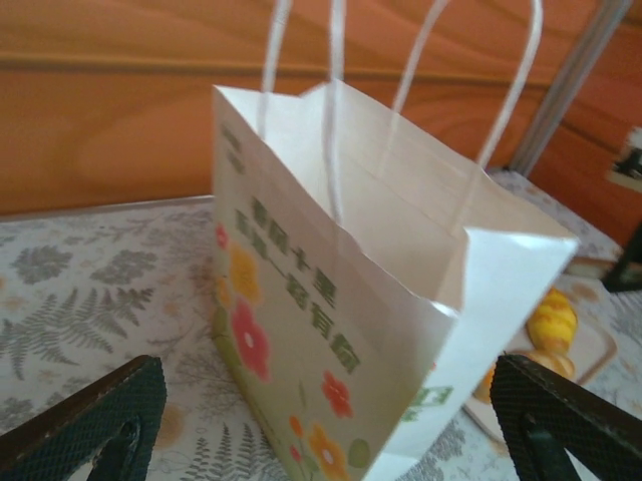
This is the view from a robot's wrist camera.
the paper bag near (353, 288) camera depth - 0.17m.
the paper bag offset left or right of the jaws - 0.01m to the right.
